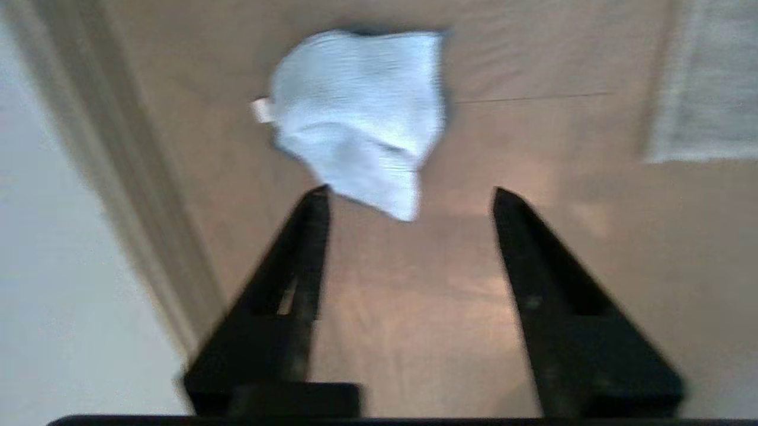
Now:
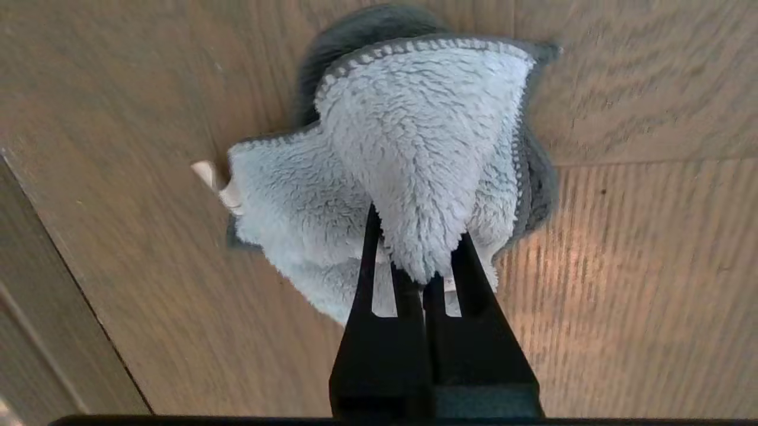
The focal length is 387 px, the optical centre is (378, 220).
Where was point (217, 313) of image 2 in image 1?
[264, 198]
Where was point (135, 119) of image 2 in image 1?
[228, 78]
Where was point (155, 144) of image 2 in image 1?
[238, 92]
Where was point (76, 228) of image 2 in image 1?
[182, 145]
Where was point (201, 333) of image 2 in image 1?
[252, 213]
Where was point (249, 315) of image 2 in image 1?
[284, 198]
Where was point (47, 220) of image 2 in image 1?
[164, 140]
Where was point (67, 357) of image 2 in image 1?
[168, 230]
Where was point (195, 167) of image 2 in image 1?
[260, 105]
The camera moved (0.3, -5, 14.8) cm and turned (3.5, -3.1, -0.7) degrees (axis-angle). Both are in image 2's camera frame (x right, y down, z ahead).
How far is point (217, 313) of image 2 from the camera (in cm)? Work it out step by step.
Match in image 1: (264, 198)
Lens distortion: small
Without the rotation = (264, 198) rotated by (-3.5, 3.1, 0.7) degrees = (287, 221)
Shift in y = 221 - 313 = -92 px
Pixels from centre = 221 - 220 = 1 px
Depth = (focal length * move down - pixels from centre * move ahead) / shift = (387 * (-5) - 1 * 14.8) / (-92) = (-1935 - 14.8) / (-92) = -1949.8 / (-92) = 21.2 cm
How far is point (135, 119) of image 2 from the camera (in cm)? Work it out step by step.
Match in image 1: (228, 78)
Lens distortion: small
Without the rotation = (228, 78) rotated by (-3.5, 3.1, 0.7) degrees = (256, 105)
Shift in x = 256 - 135 = 121 px
Pixels from centre = 256 - 378 = -122 px
Depth = (focal length * move right - pixels from centre * move ahead) / shift = (387 * 0.3 - (-122) * 14.8) / 121 = (116.1 - (-1805.6)) / 121 = 1921.7 / 121 = 15.9 cm
